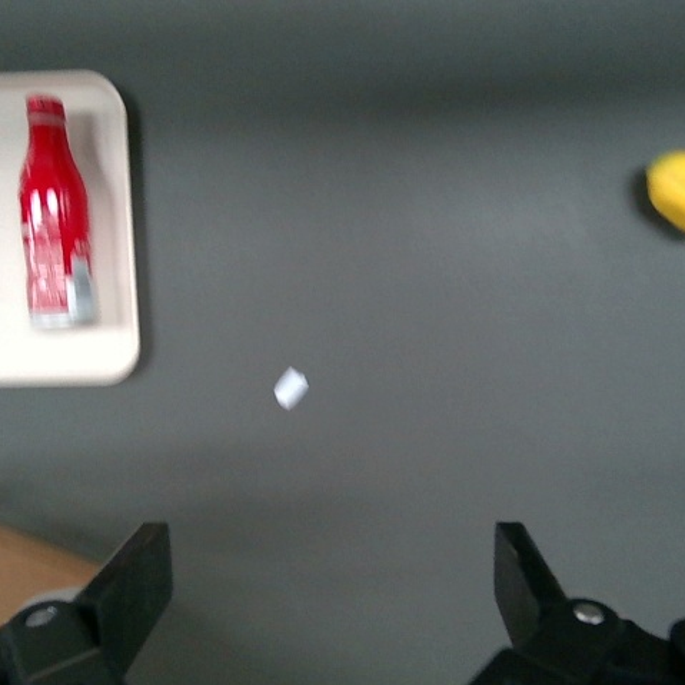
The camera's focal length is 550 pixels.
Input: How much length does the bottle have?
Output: Approximately 19.7 cm.
